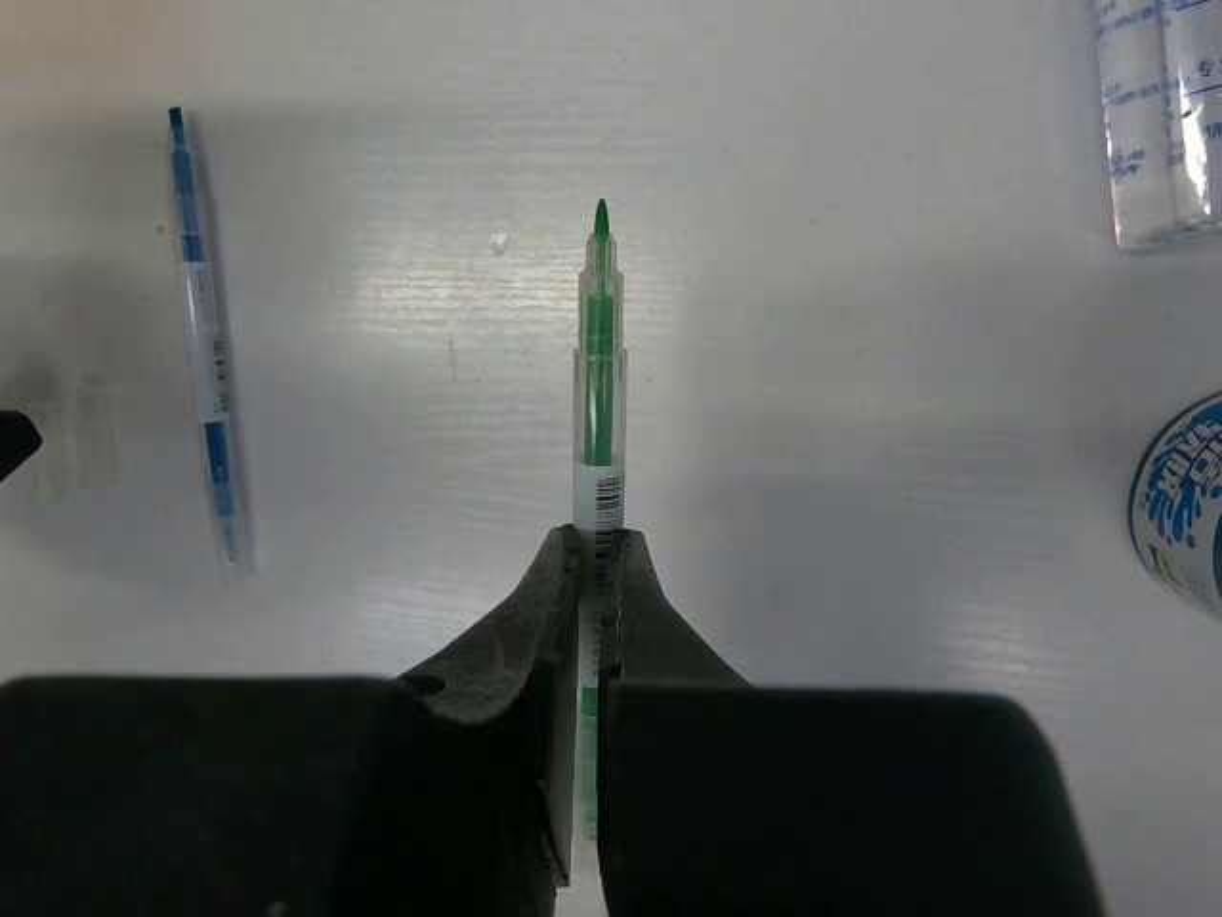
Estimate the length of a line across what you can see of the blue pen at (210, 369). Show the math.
Physical size ~ 14.3 cm
Edge pixels: (181, 111), (234, 572)
Apparent size = sqrt((234 - 181)**2 + (572 - 111)**2) = 464 px
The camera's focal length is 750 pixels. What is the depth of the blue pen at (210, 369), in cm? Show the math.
Distance = focal length * physical size / apparent size = 750 * 14.3 / 464 = 23.1 cm
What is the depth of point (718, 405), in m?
0.21
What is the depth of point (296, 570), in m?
0.24
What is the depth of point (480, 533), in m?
0.23
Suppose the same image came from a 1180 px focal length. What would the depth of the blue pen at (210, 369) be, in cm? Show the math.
Distance = focal length * physical size / apparent size = 1180 * 14.3 / 464 = 36.4 cm
